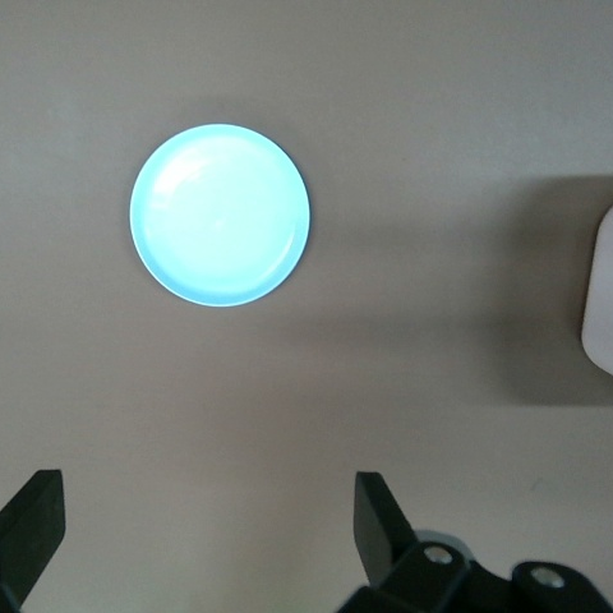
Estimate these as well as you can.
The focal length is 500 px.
1. What is the up/down distance the TCP must travel in the tool frame to align with the blue plate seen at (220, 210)? Give it in mm. Number only. Use signs: + is down.
-137
2. Along the approach direction, how far is the blue plate past the fingertips? Give it in mm. Number only.
370
